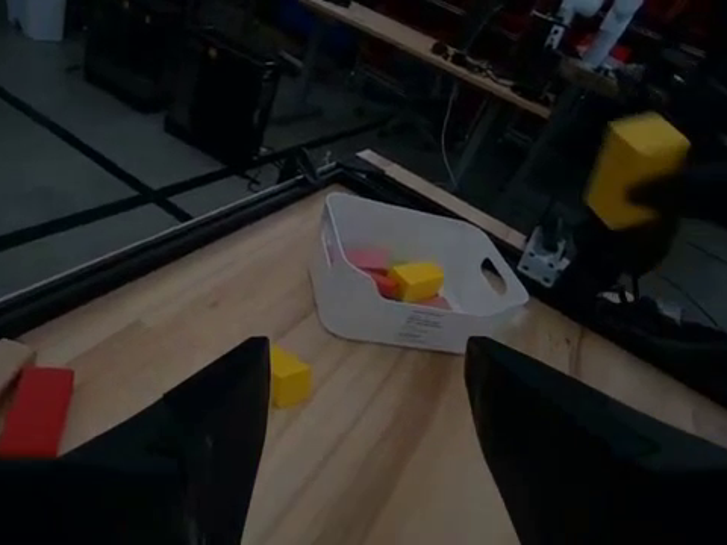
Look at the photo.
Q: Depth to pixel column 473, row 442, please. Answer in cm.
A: 42 centimetres.
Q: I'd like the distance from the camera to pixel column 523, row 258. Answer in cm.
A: 70 centimetres.
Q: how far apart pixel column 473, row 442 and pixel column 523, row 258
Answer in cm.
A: 35 centimetres.
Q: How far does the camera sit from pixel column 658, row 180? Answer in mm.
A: 296 millimetres.
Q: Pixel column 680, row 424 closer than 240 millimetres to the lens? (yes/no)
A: No.
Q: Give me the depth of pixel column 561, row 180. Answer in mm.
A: 2824 millimetres.
